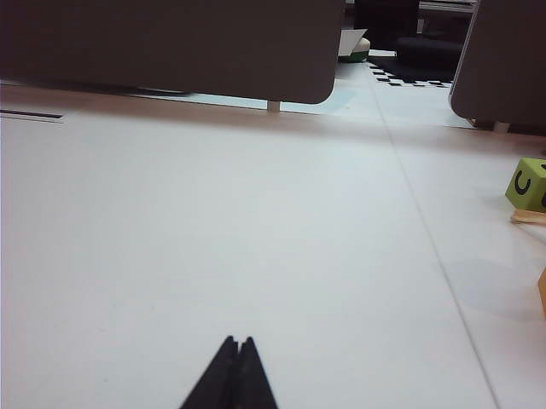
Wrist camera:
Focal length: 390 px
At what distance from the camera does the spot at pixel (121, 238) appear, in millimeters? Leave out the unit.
366
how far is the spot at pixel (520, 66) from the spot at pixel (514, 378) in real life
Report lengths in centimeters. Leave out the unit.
55.4
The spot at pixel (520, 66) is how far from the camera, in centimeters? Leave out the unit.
63.3
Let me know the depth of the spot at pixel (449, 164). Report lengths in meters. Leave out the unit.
0.563
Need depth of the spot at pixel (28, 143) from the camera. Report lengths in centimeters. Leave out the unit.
52.8
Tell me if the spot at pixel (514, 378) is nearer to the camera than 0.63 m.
yes
